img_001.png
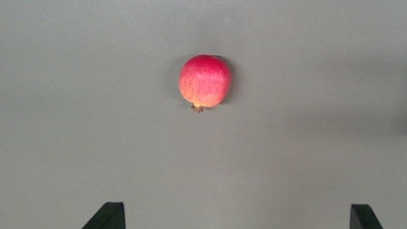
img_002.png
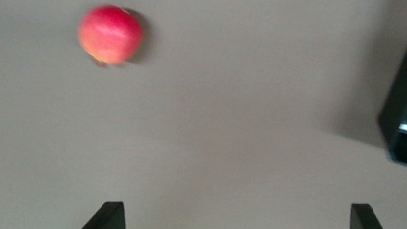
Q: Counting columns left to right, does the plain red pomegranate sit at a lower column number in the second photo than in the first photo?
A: yes
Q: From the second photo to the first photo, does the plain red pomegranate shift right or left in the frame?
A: right
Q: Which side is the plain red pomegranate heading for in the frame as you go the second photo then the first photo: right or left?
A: right
